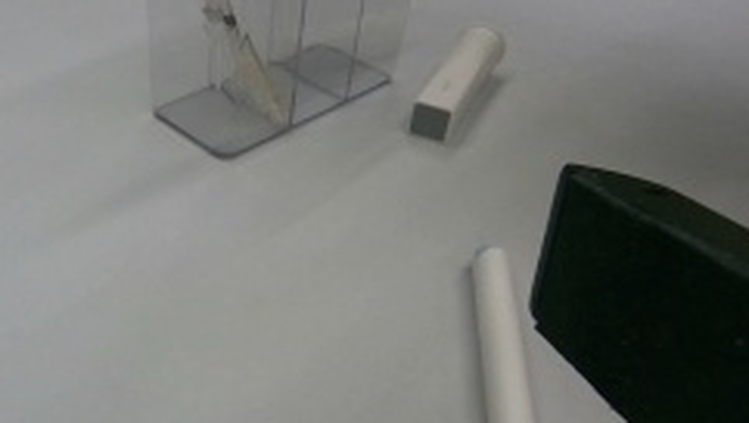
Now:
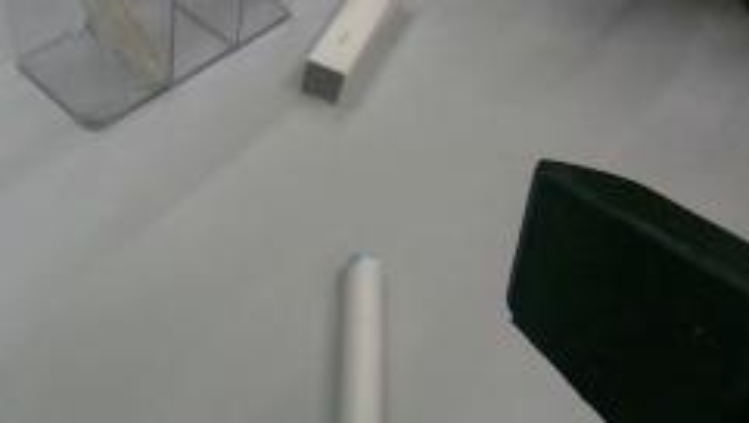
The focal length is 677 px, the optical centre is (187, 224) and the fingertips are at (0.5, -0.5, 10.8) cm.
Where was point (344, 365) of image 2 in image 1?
[482, 336]
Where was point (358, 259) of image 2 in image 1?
[484, 250]
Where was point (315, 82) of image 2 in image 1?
[423, 121]
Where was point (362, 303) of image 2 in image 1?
[494, 284]
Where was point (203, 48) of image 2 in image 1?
[318, 101]
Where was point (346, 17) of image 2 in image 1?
[447, 70]
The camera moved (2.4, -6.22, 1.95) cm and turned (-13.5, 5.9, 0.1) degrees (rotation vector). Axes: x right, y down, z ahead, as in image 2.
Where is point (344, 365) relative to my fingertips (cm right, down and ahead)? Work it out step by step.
In image 1: (482, 336)
Lens distortion: small
With the camera's turn undone = (482, 336) rotated by (13.5, -5.9, -0.1) degrees = (400, 174)
Disparity in y = 174 − 365 = -191 px
Pixels from centre = 174 − 224 = -50 px
Depth = (focal length × move down − pixels from centre × move ahead) / disparity = (677 × (-6.22) − (-50) × 1.95) / (-191) = (-4210.94 − (-97.5)) / (-191) = -4113.44 / (-191) = 21.5 cm
Right of the camera = (x − centre x) × depth / focal length = (344 − 187) × 21.5 / 677 = 5.0 cm
Down from the camera = (y − centre y) × depth / focal length = (365 − 224) × 21.5 / 677 = 4.5 cm
Offset = (right, down, depth) − fingertips = (5.0, 4.5, 21.5) − (0.5, -0.5, 10.8) = (4.5, 5.0, 10.7) cm
Would closing now pinch that exact spot? no
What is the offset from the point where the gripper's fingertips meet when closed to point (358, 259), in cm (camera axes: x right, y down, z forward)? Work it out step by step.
In image 1: (484, 250)
Lens distortion: small
With the camera's turn undone = (484, 250) rotated by (13.5, -5.9, -0.1) degrees = (409, 90)
Disparity in y = 90 − 259 = -169 px
Pixels from centre = 90 − 224 = -134 px
Depth = (focal length × move down − pixels from centre × move ahead) / disparity = (677 × (-6.22) − (-134) × 1.95) / (-169) = (-4210.94 − (-261.3)) / (-169) = -3949.64 / (-169) = 23.4 cm
Right of the camera = (x − centre x) × depth / focal length = (358 − 187) × 23.4 / 677 = 5.9 cm
Down from the camera = (y − centre y) × depth / focal length = (259 − 224) × 23.4 / 677 = 1.2 cm
Offset = (right, down, depth) − fingertips = (5.9, 1.2, 23.4) − (0.5, -0.5, 10.8) = (5.4, 1.7, 12.6) cm
Would closing now pinch that exact spot? no
